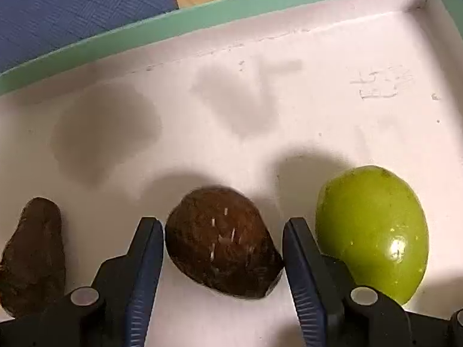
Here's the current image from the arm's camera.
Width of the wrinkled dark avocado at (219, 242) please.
0.041 m, roughly.

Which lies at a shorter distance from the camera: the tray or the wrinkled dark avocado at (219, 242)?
The wrinkled dark avocado, it seems.

